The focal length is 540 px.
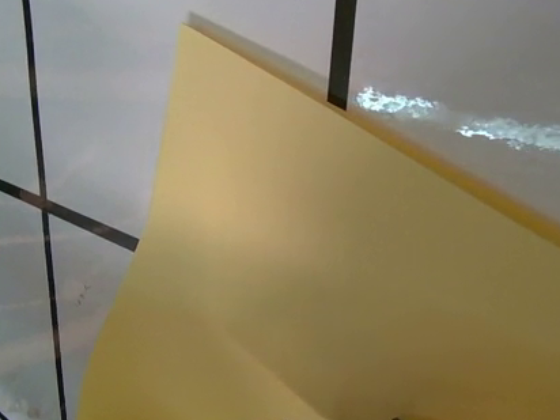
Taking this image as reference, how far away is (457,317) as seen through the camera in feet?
0.254

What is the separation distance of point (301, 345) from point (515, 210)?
4.8 centimetres

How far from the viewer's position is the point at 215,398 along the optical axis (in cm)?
12.0

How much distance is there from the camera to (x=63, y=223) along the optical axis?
15.5cm

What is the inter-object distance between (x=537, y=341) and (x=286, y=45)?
0.061m

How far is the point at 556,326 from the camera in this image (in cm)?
6.8

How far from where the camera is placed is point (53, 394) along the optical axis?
0.182 metres

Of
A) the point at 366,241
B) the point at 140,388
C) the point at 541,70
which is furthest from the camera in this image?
the point at 140,388

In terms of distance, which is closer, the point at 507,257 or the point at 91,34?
the point at 507,257

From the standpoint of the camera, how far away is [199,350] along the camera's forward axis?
4.73 inches

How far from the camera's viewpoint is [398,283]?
8.3 cm

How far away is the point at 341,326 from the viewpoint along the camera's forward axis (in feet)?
0.303

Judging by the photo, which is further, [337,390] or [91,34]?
[91,34]

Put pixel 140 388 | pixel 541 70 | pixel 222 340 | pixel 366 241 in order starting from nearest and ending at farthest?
pixel 541 70 → pixel 366 241 → pixel 222 340 → pixel 140 388

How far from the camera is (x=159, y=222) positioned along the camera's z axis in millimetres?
124

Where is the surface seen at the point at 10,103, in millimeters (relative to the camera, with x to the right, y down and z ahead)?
(-76, -30, 162)

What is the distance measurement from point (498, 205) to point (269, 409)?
0.211ft

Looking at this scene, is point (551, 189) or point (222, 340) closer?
point (551, 189)

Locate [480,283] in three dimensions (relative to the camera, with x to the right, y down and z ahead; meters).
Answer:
(0.029, 0.010, 0.074)

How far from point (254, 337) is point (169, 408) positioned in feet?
0.138

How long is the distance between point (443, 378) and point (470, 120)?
40mm

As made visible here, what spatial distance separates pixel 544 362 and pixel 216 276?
65mm

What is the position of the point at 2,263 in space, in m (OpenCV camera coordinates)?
(-0.093, 0.018, 0.189)
